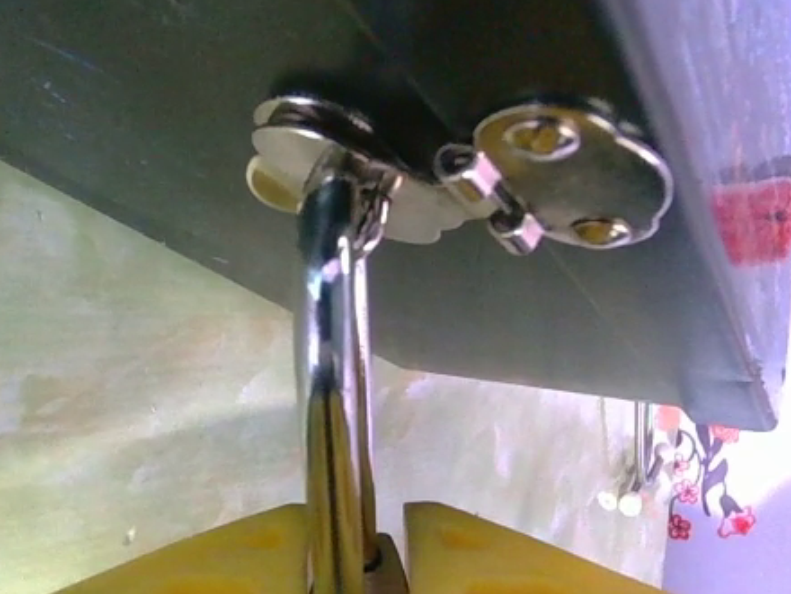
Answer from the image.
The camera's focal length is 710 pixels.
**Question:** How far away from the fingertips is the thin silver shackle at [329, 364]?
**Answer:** 38 millimetres

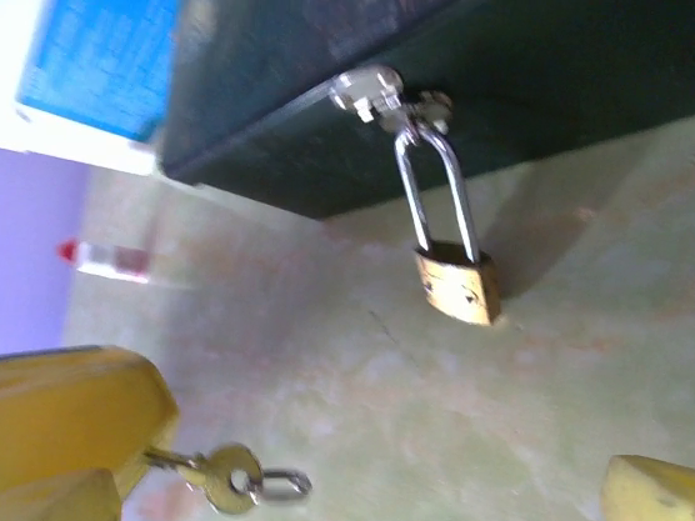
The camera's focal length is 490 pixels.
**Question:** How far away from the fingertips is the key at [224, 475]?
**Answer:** 34 millimetres

